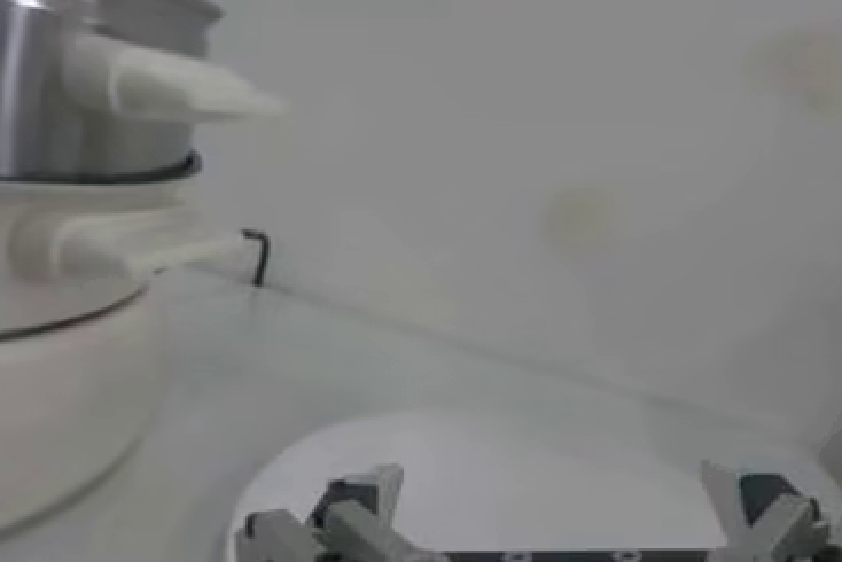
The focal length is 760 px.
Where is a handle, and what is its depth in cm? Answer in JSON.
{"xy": [143, 83], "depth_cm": 24.6}
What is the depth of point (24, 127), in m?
0.237
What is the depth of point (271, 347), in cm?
56.4
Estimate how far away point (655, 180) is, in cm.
66.9
